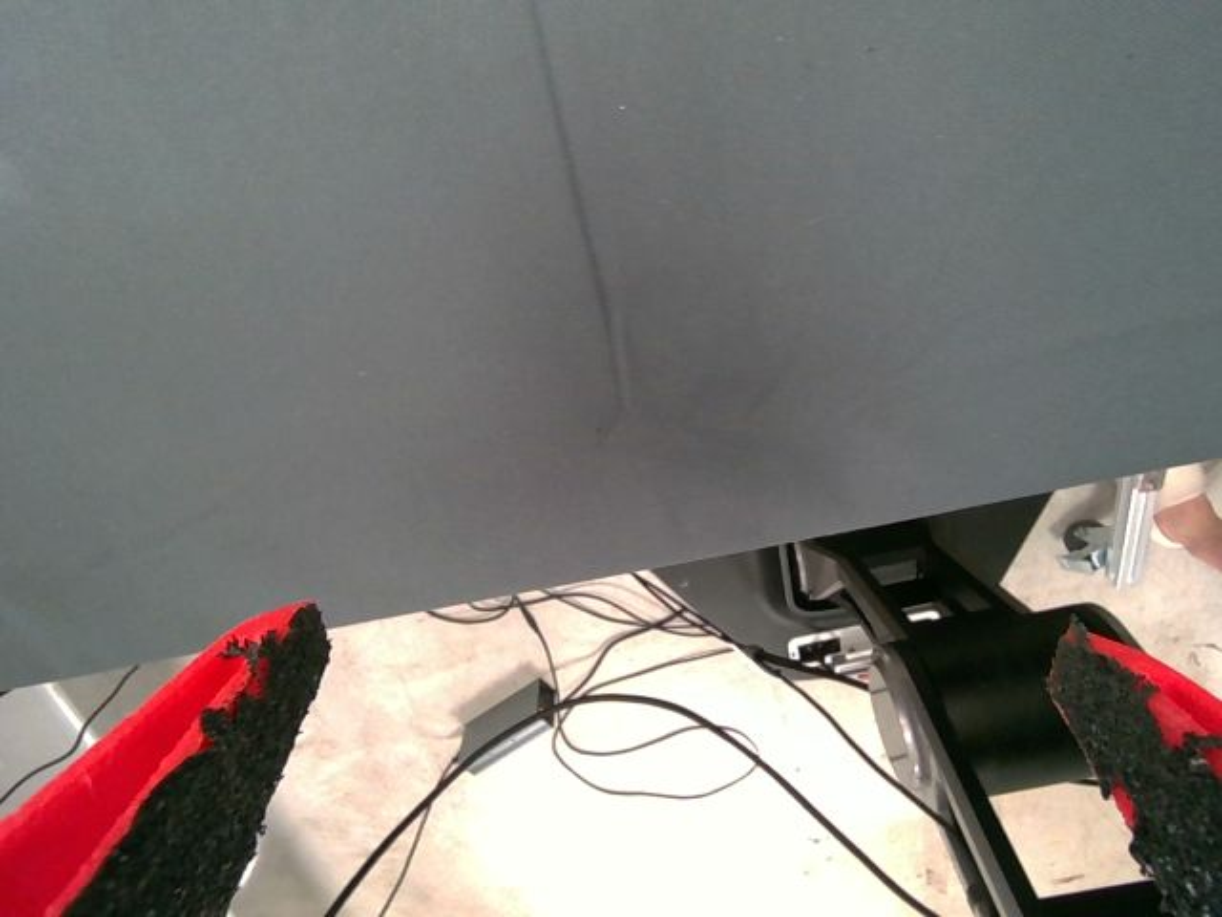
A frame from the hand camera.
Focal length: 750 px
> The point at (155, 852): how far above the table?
19.7 cm
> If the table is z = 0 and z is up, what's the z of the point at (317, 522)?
0.0 cm
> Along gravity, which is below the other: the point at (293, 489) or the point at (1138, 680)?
The point at (293, 489)
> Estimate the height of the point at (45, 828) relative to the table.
19.9 cm
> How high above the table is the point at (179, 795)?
19.3 cm
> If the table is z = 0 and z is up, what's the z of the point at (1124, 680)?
18.1 cm
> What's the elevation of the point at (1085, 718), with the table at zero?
17.8 cm
